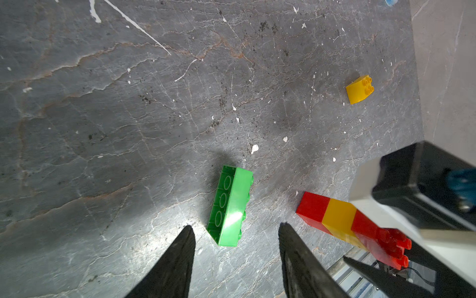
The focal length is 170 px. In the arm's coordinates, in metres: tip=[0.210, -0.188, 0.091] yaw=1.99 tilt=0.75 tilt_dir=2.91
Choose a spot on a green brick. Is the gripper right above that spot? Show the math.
Green brick: pixel (230, 206)
Going straight down, the gripper lands at: (198, 205)
Gap right in the picture ≈ 0.020 m
Gap up in the picture ≈ 0.003 m
Picture right, in the arm's axes = (cos(yaw), sin(yaw)) = (cos(1.99), sin(1.99)) = (-0.407, 0.913)
Picture up, in the arm's axes = (-sin(yaw), cos(yaw)) = (-0.913, -0.407)
Move = gap right × picture right + gap up × picture up = 0.020 × (-0.407, 0.913) + 0.003 × (-0.913, -0.407) = (-0.011, 0.017) m
New position = tip + move = (0.210, -0.188) + (-0.011, 0.017) = (0.199, -0.171) m
Distance to move = √((-0.011)² + 0.017²) = 0.02025 m
Lined up (within 0.02 m)? 0.02025 ≥ 0.02, so no
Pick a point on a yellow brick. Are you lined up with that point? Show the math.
Yellow brick: pixel (359, 89)
Going straight down, the gripper lands at: (198, 205)
Gap right in the picture ≈ 0.274 m
Gap up in the picture ≈ 0.156 m
Picture right, in the arm's axes = (cos(yaw), sin(yaw)) = (cos(1.99), sin(1.99)) = (-0.407, 0.913)
Picture up, in the arm's axes = (-sin(yaw), cos(yaw)) = (-0.913, -0.407)
Move = gap right × picture right + gap up × picture up = 0.274 × (-0.407, 0.913) + 0.156 × (-0.913, -0.407) = (-0.254, 0.187) m
New position = tip + move = (0.210, -0.188) + (-0.254, 0.187) = (-0.044, -0.001) m
Distance to move = √((-0.254)² + 0.187²) = 0.315 m
Lined up (within 0.02 m)? 0.315 ≥ 0.02, so no
